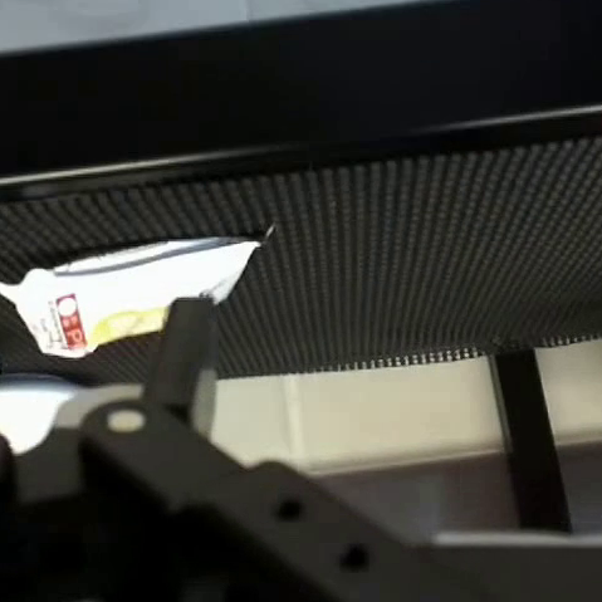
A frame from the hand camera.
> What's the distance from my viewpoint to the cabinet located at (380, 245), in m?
That's 0.371 m.
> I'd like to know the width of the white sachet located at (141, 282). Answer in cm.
3.4 cm or so.
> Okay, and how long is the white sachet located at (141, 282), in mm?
It's about 81 mm long.
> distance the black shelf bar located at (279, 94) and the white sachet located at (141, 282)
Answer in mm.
Somewhere around 90 mm.
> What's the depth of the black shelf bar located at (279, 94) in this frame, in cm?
28.9 cm from the camera.
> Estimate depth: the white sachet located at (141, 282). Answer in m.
About 0.332 m from the camera.
